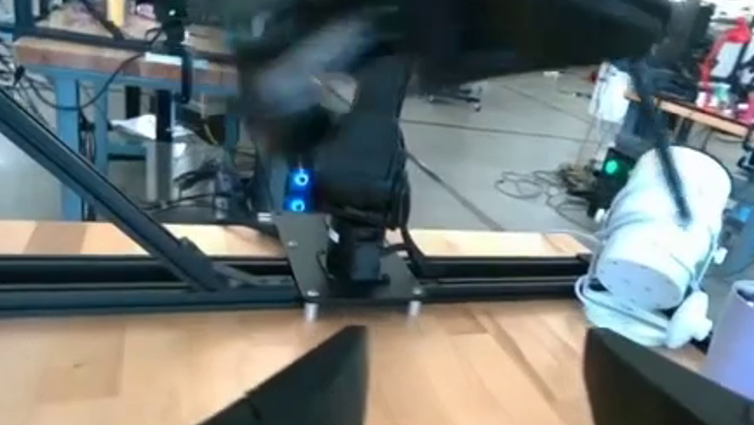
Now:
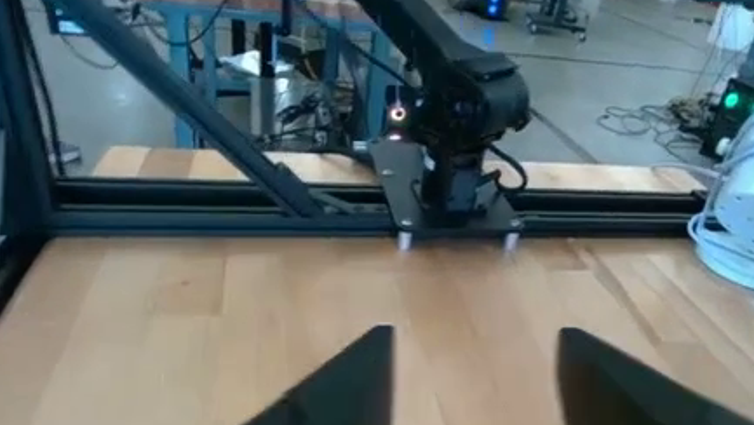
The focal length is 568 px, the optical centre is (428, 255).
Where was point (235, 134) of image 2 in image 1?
[131, 207]
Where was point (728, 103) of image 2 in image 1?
[609, 169]
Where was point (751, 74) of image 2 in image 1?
[626, 144]
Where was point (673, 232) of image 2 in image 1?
[562, 293]
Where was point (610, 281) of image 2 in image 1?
[507, 342]
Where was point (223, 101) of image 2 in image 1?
[115, 165]
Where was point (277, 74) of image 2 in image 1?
[174, 138]
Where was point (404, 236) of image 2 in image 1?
[310, 306]
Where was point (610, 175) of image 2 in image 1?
[504, 241]
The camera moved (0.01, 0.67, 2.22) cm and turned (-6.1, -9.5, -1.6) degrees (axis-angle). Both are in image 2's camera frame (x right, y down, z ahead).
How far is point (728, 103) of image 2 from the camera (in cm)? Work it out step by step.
Match in image 1: (609, 169)
Lens distortion: small
Corrected for the turn = (609, 169) rotated by (6.1, 9.5, 1.6) degrees = (729, 104)
Parallax in x = 729 - 728 = 1 px, too small to triangulate
Depth ~ 335.0 cm
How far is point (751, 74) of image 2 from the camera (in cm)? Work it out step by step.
Match in image 1: (626, 144)
Lens distortion: small
Corrected for the turn = (626, 144) rotated by (6.1, 9.5, 1.6) degrees = (751, 76)
Parallax in y = 76 - 74 = 2 px, too small to triangulate
Depth ~ 332.2 cm
